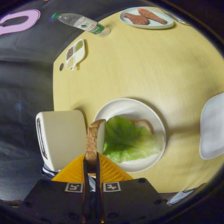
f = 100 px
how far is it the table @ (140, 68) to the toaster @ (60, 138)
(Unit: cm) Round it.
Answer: about 32 centimeters
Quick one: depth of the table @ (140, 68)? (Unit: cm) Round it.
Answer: about 24 centimeters
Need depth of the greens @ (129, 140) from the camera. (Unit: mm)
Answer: about 221 millimeters
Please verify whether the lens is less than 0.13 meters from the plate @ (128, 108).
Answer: no
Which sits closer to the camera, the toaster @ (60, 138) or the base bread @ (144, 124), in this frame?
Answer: the base bread
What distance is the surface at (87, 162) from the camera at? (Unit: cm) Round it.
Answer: about 11 centimeters
